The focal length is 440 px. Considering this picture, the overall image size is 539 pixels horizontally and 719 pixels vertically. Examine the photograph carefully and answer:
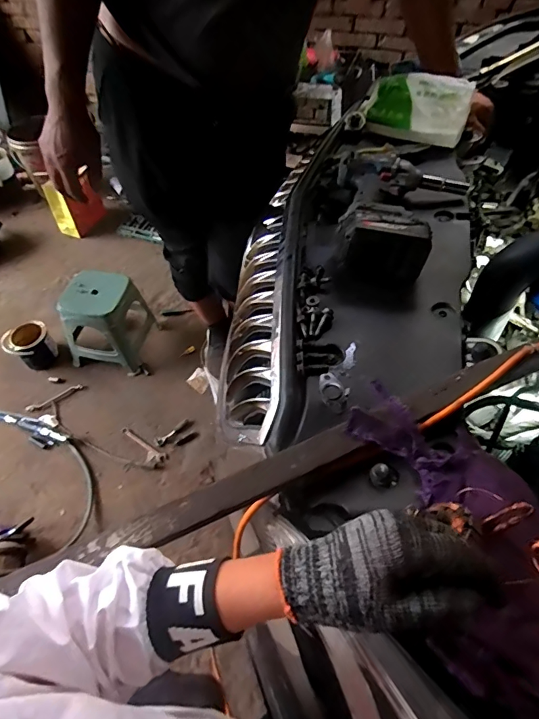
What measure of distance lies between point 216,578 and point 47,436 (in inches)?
61.50

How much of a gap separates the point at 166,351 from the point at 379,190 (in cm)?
144.0

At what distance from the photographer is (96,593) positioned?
35.2 centimetres

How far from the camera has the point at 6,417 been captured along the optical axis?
172.5cm

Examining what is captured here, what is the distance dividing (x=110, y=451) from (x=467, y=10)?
2438 mm

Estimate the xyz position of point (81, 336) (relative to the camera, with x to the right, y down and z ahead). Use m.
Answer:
(-0.781, -0.094, 1.831)

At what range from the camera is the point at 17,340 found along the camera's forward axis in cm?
180.6

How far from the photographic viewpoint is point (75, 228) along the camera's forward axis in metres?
2.45

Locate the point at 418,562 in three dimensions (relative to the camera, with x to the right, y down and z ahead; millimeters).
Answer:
(97, 133, 289)

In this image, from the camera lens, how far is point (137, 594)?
33.5cm

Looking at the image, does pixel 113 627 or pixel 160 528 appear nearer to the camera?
pixel 113 627

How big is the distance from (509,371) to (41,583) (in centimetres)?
49.8

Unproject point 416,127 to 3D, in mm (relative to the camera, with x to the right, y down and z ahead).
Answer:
(273, -431, 819)

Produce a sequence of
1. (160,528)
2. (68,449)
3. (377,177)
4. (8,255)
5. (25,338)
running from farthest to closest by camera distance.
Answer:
(8,255) → (25,338) → (68,449) → (377,177) → (160,528)

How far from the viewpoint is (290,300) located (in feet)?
1.95

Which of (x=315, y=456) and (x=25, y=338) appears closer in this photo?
(x=315, y=456)

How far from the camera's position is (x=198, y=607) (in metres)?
0.33

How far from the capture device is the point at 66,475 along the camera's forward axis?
160.4cm

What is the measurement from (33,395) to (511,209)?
71.28 inches

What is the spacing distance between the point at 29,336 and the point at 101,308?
365mm

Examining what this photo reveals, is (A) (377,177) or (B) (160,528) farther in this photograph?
(A) (377,177)

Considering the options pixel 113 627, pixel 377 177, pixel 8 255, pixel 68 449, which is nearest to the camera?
pixel 113 627

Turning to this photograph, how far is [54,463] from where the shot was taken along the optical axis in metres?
1.63
